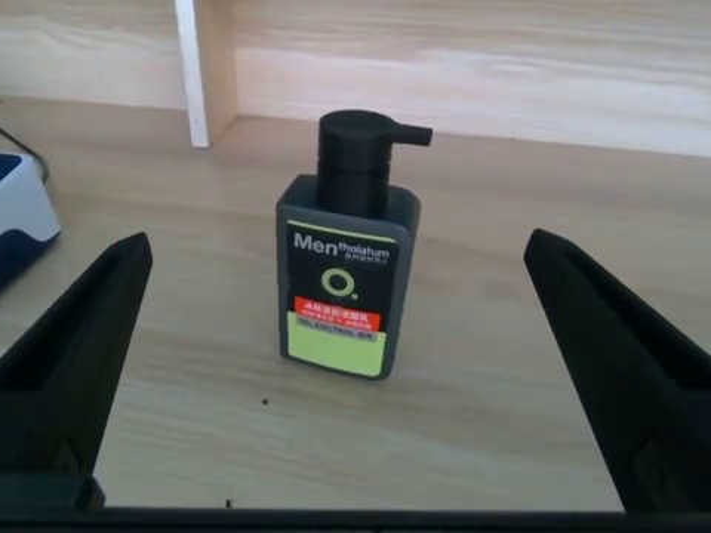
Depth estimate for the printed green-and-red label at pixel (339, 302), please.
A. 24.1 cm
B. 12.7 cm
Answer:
A
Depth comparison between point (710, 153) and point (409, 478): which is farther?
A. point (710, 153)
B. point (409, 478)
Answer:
A
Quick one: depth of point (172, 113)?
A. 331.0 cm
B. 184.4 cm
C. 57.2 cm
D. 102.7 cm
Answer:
C
